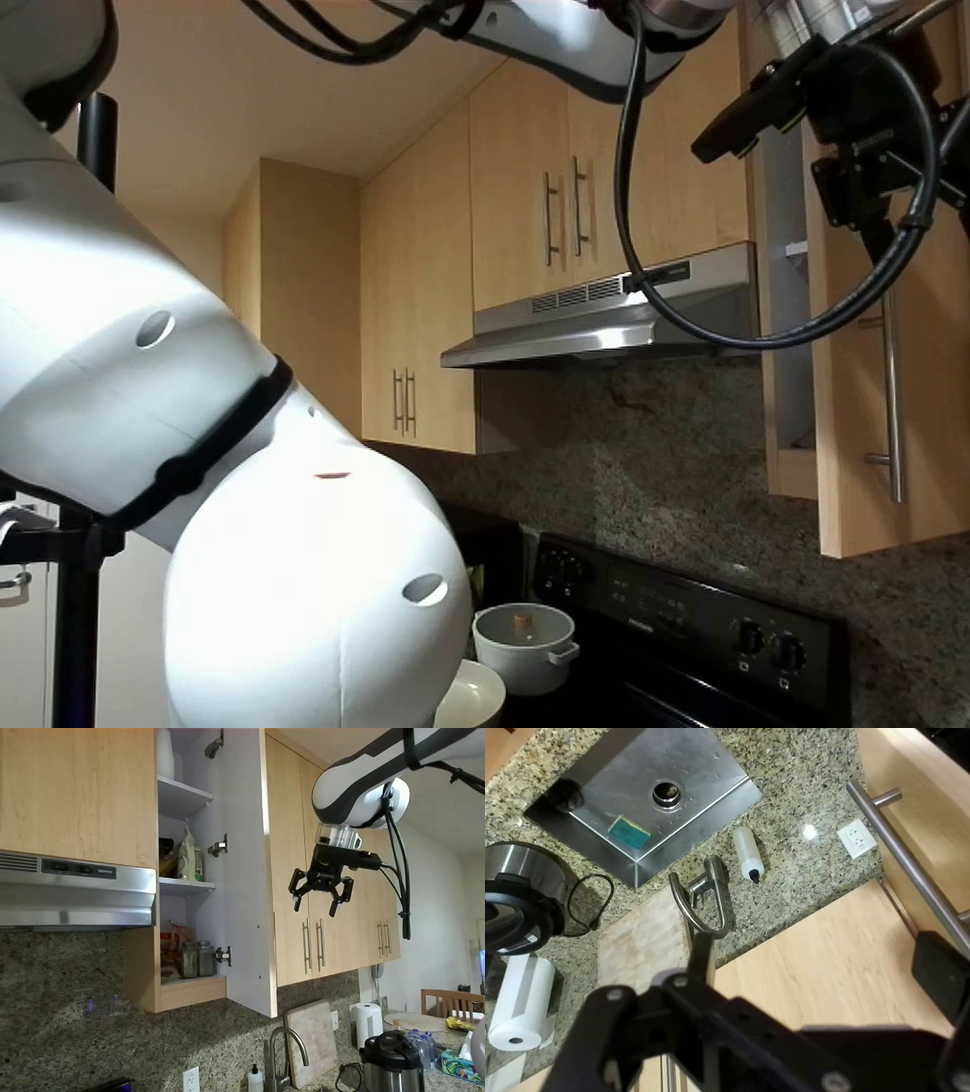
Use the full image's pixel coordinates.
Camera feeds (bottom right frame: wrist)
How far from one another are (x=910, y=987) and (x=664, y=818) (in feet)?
3.352

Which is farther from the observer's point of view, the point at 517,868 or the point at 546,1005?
the point at 546,1005

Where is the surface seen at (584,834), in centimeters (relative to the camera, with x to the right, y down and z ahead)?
(-44.2, -23.5, 117.8)

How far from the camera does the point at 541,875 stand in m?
0.997

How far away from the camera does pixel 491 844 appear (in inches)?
40.44

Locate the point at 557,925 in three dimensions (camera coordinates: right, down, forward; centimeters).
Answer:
(-45.2, 4.1, 101.9)

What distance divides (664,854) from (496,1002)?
785 mm

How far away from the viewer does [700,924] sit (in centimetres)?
87.1

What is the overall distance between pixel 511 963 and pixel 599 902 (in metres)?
0.426

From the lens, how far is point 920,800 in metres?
0.254

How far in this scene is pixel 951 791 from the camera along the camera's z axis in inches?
8.28

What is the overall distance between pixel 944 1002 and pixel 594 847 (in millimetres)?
1185

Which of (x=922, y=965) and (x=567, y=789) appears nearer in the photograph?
(x=922, y=965)

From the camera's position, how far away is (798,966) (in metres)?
0.496

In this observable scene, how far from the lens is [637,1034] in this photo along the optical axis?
0.367 feet

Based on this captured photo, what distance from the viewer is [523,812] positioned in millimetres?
989

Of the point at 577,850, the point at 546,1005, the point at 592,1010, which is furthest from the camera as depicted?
the point at 546,1005

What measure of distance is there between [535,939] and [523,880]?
15.6 centimetres

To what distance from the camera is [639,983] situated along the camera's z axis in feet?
3.678

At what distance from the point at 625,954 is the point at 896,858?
1.082 metres

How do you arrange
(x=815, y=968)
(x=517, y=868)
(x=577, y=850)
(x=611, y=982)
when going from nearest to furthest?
(x=815, y=968), (x=517, y=868), (x=577, y=850), (x=611, y=982)

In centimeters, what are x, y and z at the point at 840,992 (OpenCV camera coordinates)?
(13.6, 10.0, 44.1)
